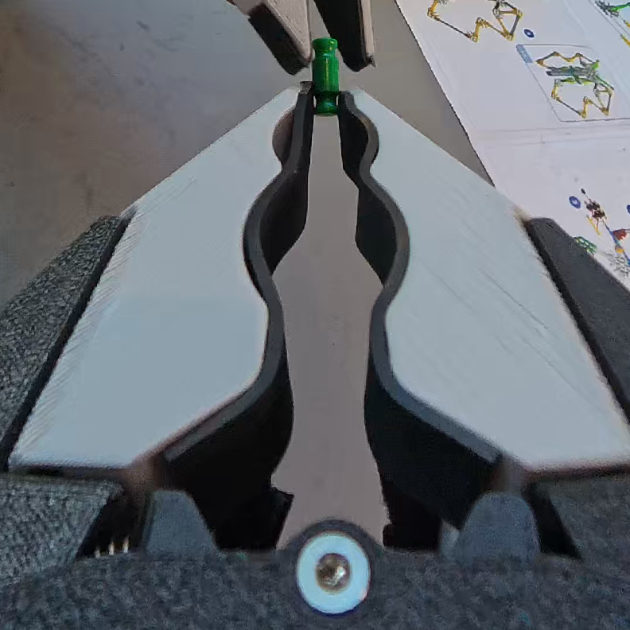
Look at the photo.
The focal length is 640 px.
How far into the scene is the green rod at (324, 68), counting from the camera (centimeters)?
~13.2 centimetres.

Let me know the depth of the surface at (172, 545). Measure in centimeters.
~6.4 centimetres.

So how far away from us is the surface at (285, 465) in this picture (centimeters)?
~20.4 centimetres.

